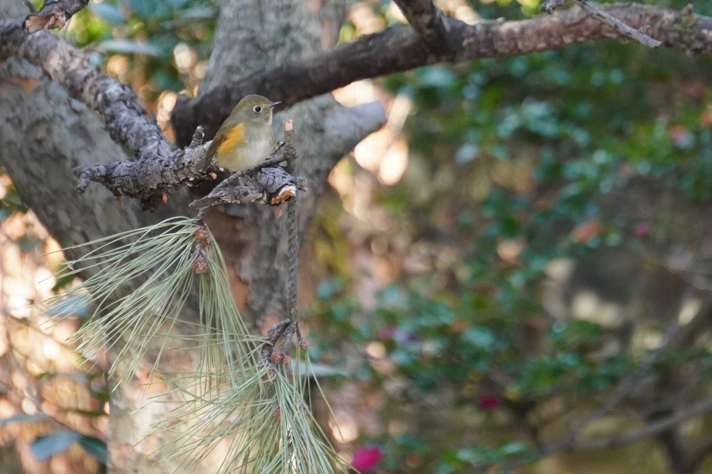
I want to know how far the perched bird seen at (243, 135) is from the camera. Tell me briefly.

Roughly 114 cm.

Depth reading at the green leaf seen at (128, 48)? Tell me briefly.

Looks like 170 cm.

Quick one: depth of the bare twig seen at (292, 233)? Tell me briefly.

Close to 104 cm.

Am I right that the spot at pixel (316, 6) is closer to the camera than the spot at pixel (287, 77), or not? (Y/N)

N

How far would I have to move to get from the green leaf seen at (128, 48) to the bare twig seen at (292, 233) in a straight line? Tell me briefly.

approx 79 cm

